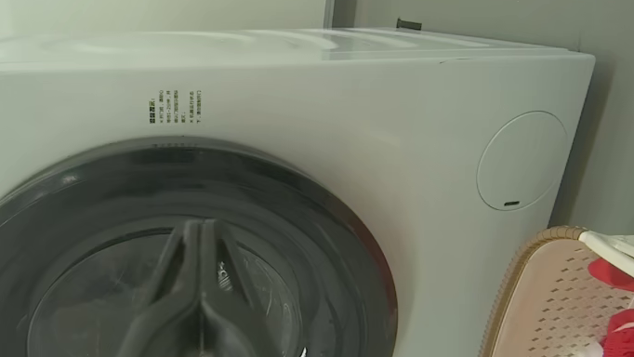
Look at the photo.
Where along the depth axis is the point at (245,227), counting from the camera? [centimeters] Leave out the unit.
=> 45.9
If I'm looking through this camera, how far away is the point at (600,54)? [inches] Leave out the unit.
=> 22.3
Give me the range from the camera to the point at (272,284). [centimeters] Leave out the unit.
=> 49.1
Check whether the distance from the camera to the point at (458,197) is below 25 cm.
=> no
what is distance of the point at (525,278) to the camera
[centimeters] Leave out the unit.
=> 46.1
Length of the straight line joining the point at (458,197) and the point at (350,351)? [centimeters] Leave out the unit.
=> 20.9
